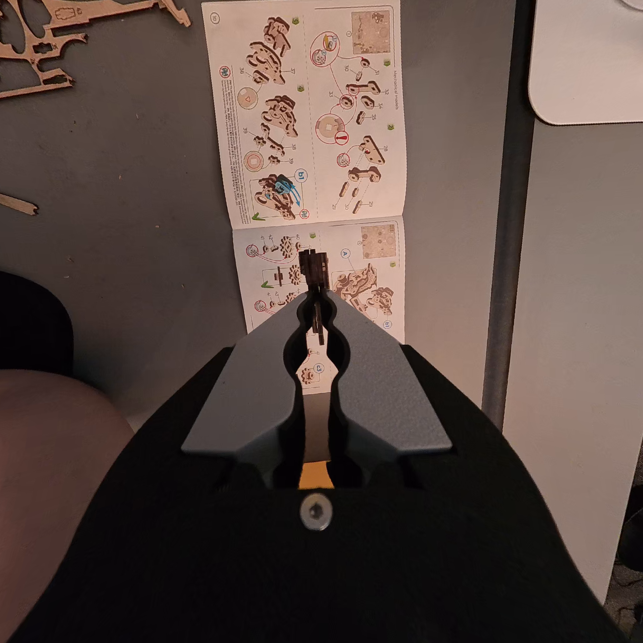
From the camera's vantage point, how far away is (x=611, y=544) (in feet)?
1.085

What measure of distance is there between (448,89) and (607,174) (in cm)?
15.5

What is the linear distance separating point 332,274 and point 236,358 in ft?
0.518

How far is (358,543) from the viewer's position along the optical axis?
0.047 m

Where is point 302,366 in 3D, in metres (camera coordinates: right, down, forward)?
(-0.018, 0.041, 0.257)

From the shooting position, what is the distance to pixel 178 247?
227 mm

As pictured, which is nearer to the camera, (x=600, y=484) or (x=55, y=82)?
(x=55, y=82)

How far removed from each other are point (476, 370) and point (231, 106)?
306 mm

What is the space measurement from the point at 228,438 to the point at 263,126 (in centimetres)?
22.5

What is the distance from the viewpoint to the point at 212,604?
41mm

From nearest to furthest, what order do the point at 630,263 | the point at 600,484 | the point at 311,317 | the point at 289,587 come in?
the point at 289,587 < the point at 311,317 < the point at 630,263 < the point at 600,484

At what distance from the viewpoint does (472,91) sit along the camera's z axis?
213 millimetres

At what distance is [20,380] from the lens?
0.211 metres

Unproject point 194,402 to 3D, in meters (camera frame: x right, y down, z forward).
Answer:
(-0.035, 0.022, 0.076)

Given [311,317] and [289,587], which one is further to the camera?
[311,317]

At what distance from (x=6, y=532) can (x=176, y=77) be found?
296 millimetres

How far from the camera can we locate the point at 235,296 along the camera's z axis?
0.239m

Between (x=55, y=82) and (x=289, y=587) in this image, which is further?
(x=55, y=82)

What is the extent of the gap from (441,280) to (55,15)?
338 millimetres

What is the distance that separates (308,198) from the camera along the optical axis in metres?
0.218

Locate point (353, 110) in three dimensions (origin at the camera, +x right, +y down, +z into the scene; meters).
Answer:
(0.024, -0.160, 0.207)

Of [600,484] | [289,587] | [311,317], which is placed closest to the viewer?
[289,587]

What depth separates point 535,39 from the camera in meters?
0.204
